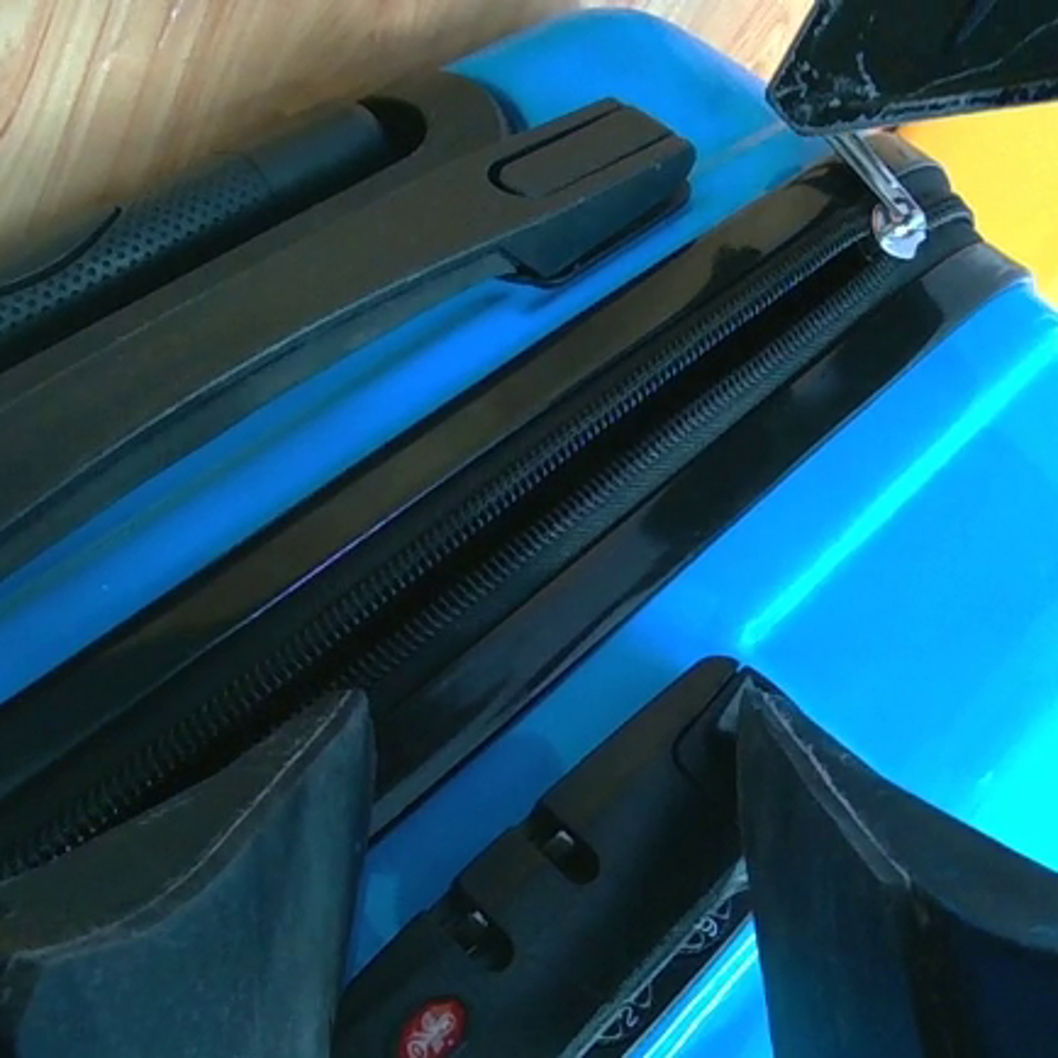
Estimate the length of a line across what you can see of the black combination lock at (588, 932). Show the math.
Physical span ≈ 3.3 cm
Endpoints: (495, 839), (667, 1011)
Span in the image = √((667 - 495)² + (1011 - 839)²) = 243 px
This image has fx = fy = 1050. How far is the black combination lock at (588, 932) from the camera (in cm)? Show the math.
Depth = focal length · physical span / span in the image = 1050 · 3.3 / 243 = 14.3 cm
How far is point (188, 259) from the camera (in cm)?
20.8
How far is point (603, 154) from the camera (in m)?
0.20
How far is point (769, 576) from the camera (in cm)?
18.1
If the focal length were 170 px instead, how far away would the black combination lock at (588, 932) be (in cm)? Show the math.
Depth = focal length · physical span / span in the image = 170 · 3.3 / 243 = 2.3 cm
